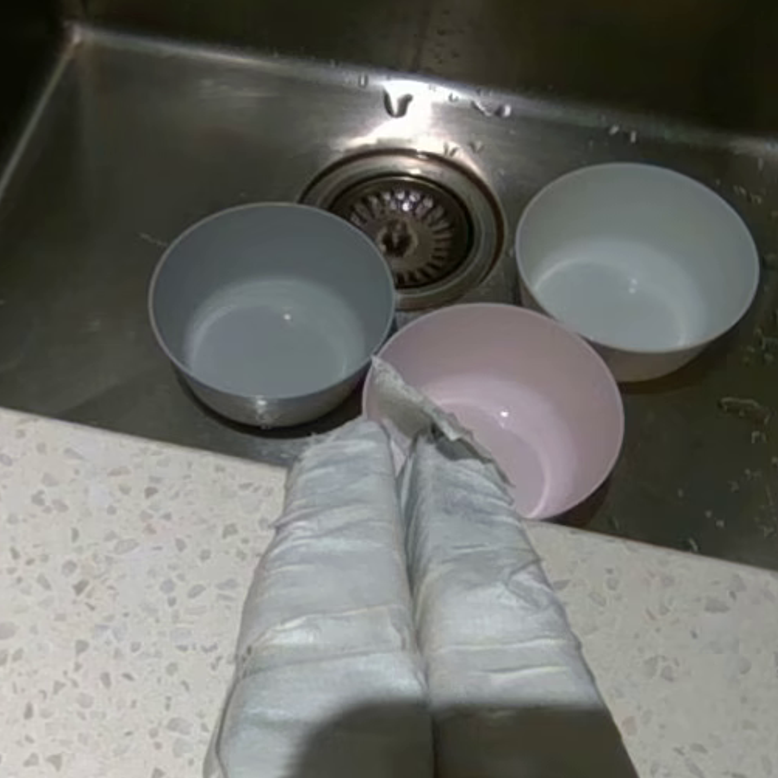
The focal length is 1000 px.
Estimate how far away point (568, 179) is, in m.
0.529
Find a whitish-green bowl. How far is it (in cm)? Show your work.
Location: (639, 259)
Endpoints: (550, 181), (721, 334)
Span in the image = √((721 − 550)² + (334 − 181)²) = 229 px
True span ≈ 12.0 cm
Depth = focal length × true span ÷ span in the image = 1000 × 12.0 ÷ 229 = 52.4 cm
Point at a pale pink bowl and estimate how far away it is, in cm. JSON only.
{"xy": [516, 400], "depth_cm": 48.9}
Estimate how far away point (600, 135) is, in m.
0.581
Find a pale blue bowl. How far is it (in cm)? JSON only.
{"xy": [271, 307], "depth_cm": 53.0}
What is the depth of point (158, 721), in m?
0.211
